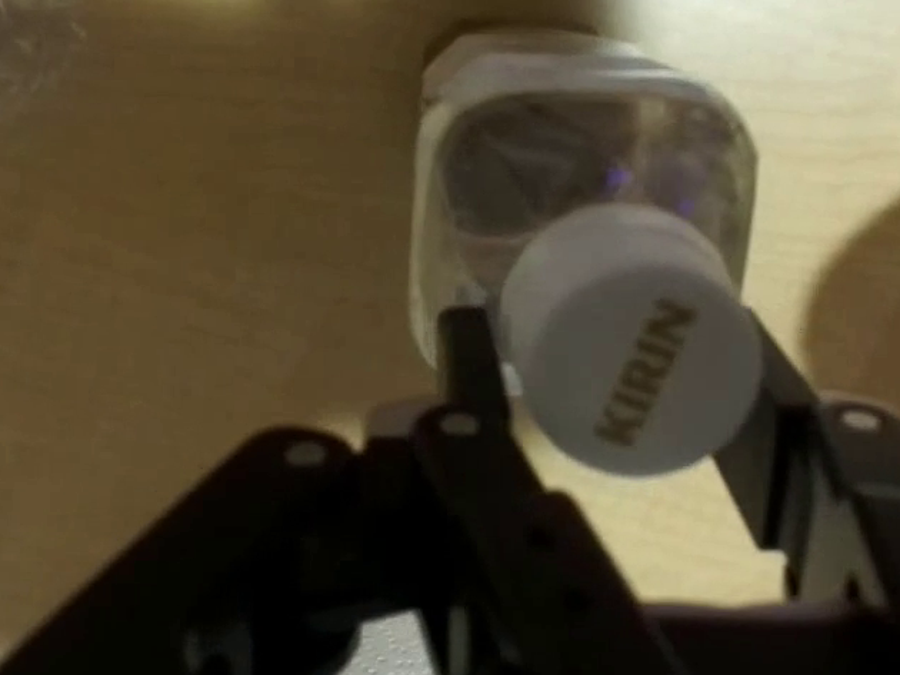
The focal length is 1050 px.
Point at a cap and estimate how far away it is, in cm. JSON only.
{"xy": [633, 348], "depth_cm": 14.0}
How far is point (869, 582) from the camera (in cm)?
9.9
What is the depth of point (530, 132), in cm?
17.0
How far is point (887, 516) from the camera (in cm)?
10.2
